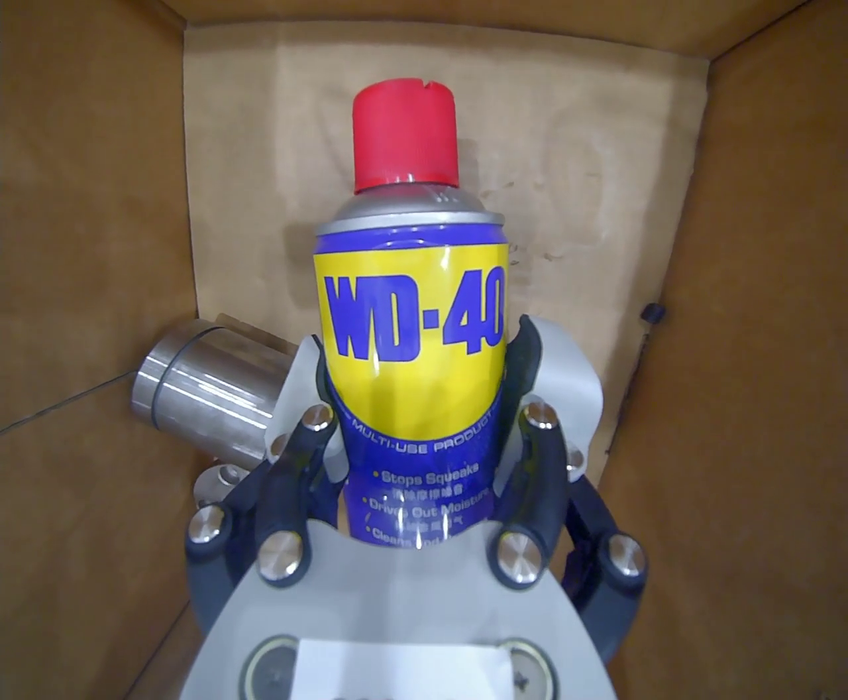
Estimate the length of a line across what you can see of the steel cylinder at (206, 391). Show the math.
Real span ~ 5.1 cm
Edge pixels: (191, 444), (226, 325)
Span in pixels = sqrt((226 - 191)**2 + (444 - 325)**2) = 124 px
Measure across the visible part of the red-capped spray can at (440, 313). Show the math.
Real span ~ 5.4 cm
Edge pixels: (320, 313), (505, 313)
Span in pixels = 505 - 320 = 185 px
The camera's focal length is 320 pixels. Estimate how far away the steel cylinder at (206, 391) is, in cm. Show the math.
Distance = focal length * real span / span in pixels = 320 * 5.1 / 124 = 13.2 cm
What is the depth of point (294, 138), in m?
0.13
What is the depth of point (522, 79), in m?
0.12
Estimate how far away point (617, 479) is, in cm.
15.4
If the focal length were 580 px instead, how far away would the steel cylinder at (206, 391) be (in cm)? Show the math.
Distance = focal length * real span / span in pixels = 580 * 5.1 / 124 = 23.9 cm
